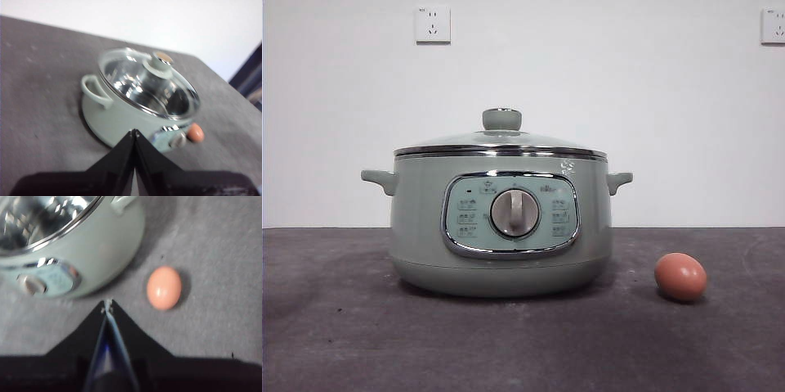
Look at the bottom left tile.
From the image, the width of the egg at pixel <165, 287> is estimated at 4 cm.
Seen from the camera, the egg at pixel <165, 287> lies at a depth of 32 cm.
